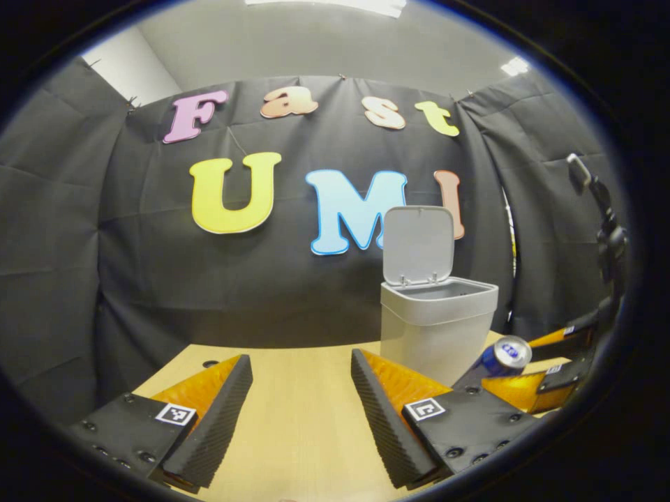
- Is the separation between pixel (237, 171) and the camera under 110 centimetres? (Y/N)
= Y
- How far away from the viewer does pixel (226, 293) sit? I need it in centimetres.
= 71.0
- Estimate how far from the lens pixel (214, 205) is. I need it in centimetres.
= 71.3
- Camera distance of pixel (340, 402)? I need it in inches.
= 16.5
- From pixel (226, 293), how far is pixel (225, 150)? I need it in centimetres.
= 65.7
